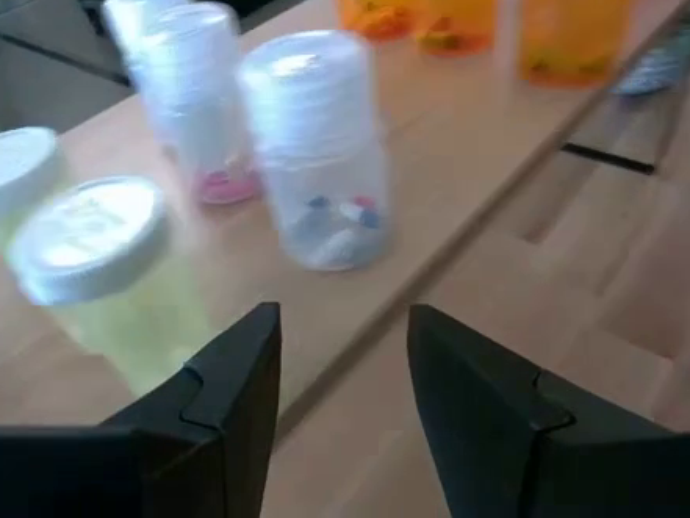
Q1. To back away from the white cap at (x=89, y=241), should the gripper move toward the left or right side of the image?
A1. right

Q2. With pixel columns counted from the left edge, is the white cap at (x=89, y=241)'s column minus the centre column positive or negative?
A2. negative

